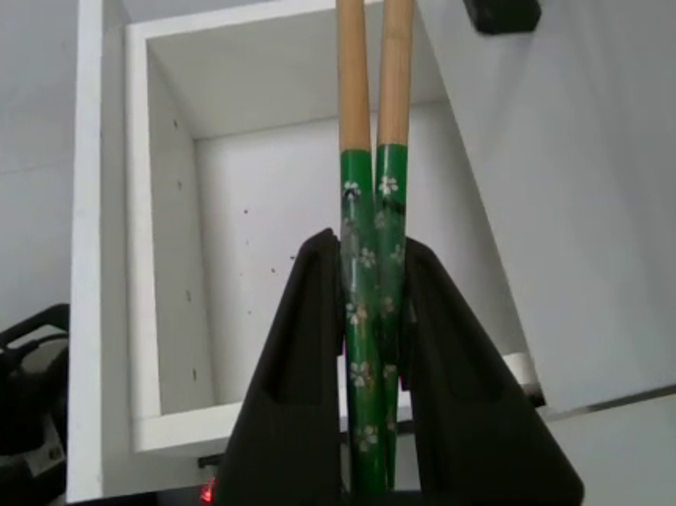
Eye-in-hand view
Query: Is the white drawer at (146,231) at less than 70 cm from the camera? Reply YES or NO.
Result: YES
Query: Please report the distance between the lens and the spot at pixel (505,49). Give it in centimetres.
Result: 21.8 cm
Query: Is distance camera to the spot at pixel (179,155) smaller than 20 cm? Reply YES or NO.
Result: NO
Query: Report the depth value at the spot at pixel (657,251). Give it in centimetres.
Result: 14.0 cm
Query: Depth estimate for the spot at pixel (110,359), please. Give it in centimetres.
Result: 27.8 cm
Query: How far are the white drawer at (146,231) and the spot at pixel (356,379) from each other (centimetres)?
Result: 27.5 cm
